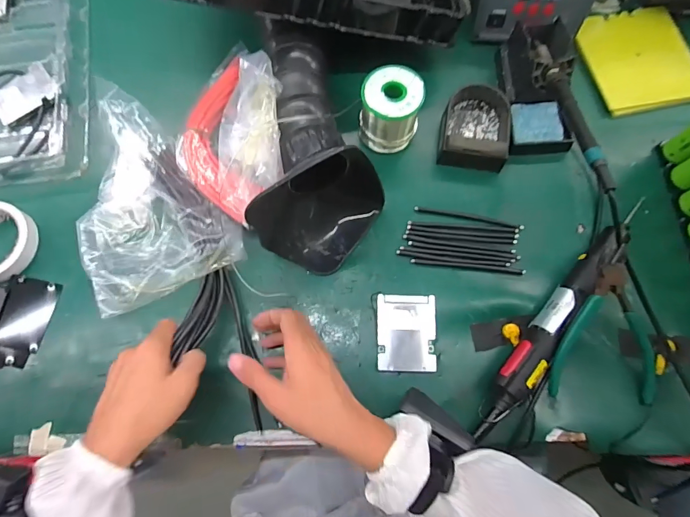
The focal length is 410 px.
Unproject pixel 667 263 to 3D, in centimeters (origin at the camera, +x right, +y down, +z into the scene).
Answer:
(37.3, 0.6, 49.8)

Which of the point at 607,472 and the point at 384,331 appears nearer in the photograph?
the point at 384,331

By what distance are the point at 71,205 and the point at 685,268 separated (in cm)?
71.8

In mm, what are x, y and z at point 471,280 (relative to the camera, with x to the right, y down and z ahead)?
(141, 25, 468)

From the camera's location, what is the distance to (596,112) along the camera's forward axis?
553mm

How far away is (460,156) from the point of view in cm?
49.7

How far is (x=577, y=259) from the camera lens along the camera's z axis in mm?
464

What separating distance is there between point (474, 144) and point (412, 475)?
0.35m

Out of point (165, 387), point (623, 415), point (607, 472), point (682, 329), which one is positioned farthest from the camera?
point (607, 472)

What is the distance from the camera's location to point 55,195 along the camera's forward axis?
49.0 centimetres

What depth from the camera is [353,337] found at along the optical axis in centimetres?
44.9

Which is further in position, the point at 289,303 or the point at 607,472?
the point at 607,472

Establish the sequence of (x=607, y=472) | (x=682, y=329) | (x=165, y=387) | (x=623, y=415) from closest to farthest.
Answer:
1. (x=165, y=387)
2. (x=623, y=415)
3. (x=682, y=329)
4. (x=607, y=472)

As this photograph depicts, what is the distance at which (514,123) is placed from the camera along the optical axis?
518mm

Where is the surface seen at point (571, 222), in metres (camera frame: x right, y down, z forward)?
(0.263, -0.042, 0.495)

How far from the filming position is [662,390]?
1.391 ft

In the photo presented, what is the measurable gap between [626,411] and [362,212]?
13.45 inches

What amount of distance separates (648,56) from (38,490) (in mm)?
784

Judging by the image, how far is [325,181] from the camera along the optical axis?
471 mm

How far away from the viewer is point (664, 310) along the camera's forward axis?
1.651 feet

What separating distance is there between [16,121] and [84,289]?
25.1 centimetres

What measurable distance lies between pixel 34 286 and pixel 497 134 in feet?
1.87

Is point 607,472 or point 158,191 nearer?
point 158,191
